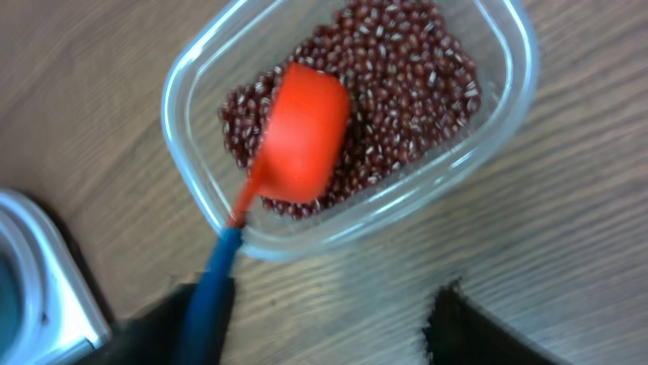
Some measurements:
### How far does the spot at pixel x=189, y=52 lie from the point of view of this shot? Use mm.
156 mm.

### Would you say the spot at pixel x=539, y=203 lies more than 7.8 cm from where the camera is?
Yes.

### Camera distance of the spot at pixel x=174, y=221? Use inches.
10.1 in.

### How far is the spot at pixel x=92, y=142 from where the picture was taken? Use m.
0.272 m.

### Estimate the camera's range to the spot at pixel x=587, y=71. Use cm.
17.5 cm.

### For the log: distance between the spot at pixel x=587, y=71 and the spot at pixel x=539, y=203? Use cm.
7.5 cm.

